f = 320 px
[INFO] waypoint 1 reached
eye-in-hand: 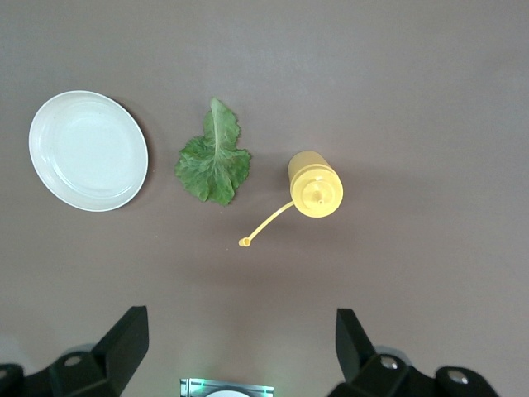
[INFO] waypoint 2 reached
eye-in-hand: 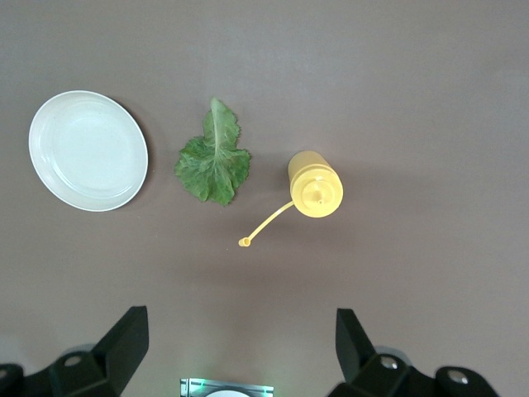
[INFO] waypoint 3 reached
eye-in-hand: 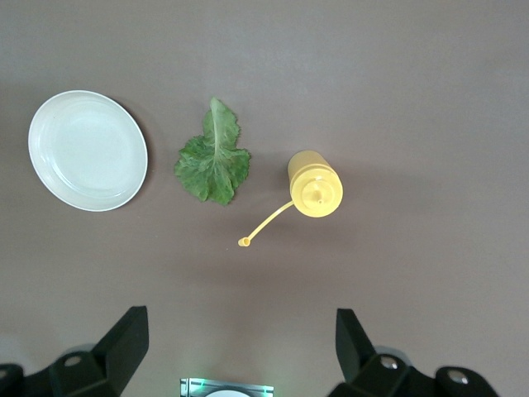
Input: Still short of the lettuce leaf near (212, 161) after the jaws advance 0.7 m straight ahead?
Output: No
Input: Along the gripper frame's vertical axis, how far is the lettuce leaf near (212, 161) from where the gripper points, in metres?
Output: 0.08 up
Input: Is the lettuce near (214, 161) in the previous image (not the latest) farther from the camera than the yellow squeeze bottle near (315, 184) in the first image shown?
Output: Yes
